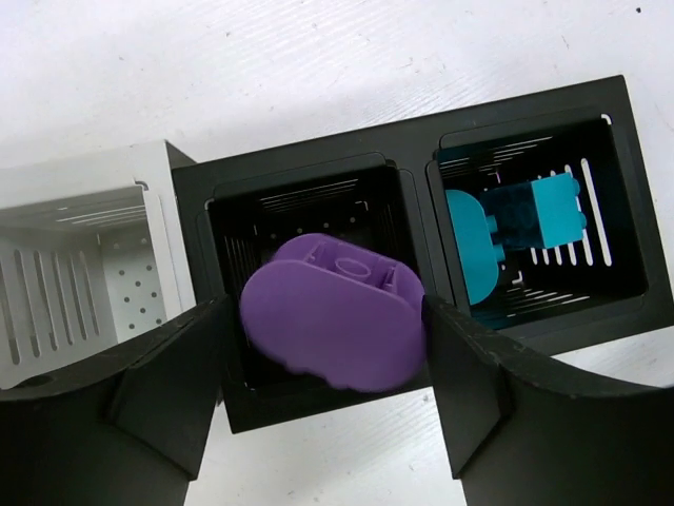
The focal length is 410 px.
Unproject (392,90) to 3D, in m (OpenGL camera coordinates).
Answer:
(0.037, 0.121, -0.295)

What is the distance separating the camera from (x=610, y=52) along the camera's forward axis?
0.302 m

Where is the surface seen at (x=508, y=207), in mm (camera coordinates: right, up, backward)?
(86, 27, -211)

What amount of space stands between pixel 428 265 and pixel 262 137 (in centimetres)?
17.8

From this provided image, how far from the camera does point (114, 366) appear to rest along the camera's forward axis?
0.275ft

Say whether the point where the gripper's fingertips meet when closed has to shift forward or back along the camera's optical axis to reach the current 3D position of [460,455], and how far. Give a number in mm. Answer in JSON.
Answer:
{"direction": "back", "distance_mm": 45}

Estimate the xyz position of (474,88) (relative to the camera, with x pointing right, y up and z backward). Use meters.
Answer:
(0.098, 0.124, -0.297)

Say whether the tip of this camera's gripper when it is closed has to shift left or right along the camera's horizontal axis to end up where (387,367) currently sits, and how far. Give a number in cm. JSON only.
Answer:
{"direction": "right", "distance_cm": 2.1}

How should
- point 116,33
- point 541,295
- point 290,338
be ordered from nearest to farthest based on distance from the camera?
1. point 290,338
2. point 541,295
3. point 116,33

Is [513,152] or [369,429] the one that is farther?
[369,429]

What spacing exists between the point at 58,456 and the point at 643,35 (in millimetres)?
411

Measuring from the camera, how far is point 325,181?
0.170 m

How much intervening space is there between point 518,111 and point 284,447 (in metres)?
0.254

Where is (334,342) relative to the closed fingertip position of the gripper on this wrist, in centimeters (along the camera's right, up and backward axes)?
(0.4, -1.1, 1.4)

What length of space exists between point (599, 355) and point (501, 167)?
16.9 cm

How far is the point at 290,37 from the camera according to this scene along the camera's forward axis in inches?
11.49

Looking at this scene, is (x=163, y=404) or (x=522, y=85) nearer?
(x=163, y=404)

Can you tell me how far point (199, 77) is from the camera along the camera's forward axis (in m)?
0.289

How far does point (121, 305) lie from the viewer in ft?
0.854

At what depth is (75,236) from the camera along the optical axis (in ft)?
0.756

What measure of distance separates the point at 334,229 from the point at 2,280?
0.565ft

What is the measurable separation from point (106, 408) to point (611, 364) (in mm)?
335

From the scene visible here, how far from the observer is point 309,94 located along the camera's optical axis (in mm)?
292

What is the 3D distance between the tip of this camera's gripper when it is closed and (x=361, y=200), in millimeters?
118

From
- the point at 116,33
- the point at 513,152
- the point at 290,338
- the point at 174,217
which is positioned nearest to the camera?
the point at 290,338

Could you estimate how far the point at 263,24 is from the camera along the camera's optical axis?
291 mm

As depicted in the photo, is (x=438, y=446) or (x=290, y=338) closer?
(x=290, y=338)
